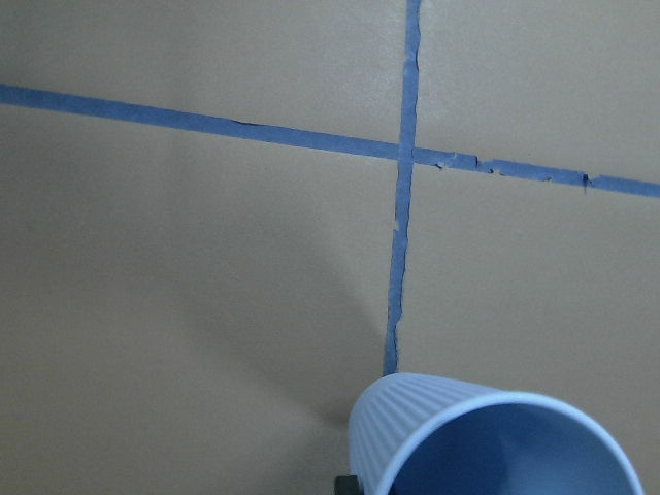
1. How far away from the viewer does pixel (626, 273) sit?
Roughly 316 mm from the viewpoint.
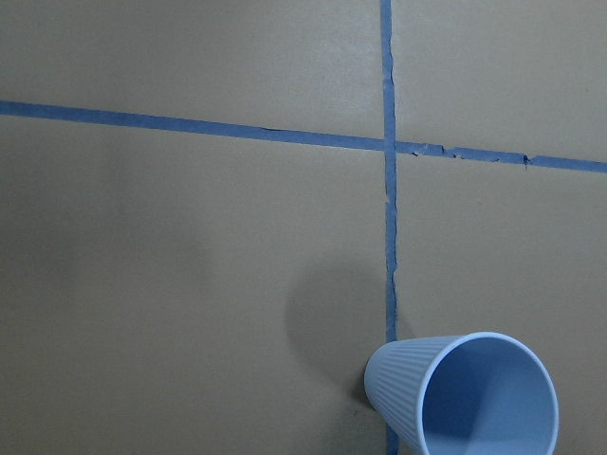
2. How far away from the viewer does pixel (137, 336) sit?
Roughly 290 mm from the viewpoint.
